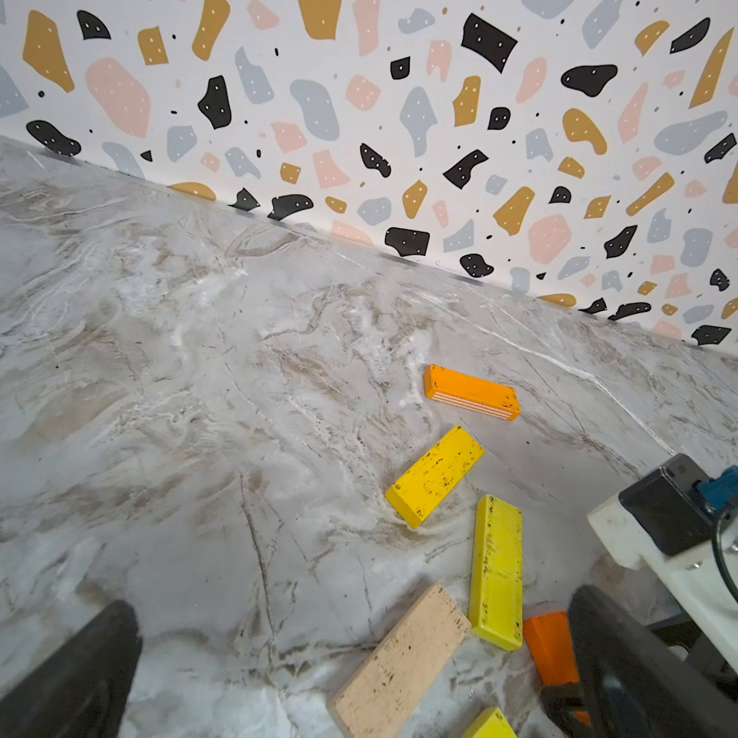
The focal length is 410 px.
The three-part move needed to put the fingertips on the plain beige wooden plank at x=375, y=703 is 0.02 meters to the right, 0.14 meters down and 0.05 meters forward.
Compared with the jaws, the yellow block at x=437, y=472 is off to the right.
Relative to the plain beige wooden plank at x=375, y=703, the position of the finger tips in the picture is higher.
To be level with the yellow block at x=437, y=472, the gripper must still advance 0.18 meters.
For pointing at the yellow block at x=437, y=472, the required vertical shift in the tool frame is down.
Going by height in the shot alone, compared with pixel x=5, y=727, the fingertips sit higher.
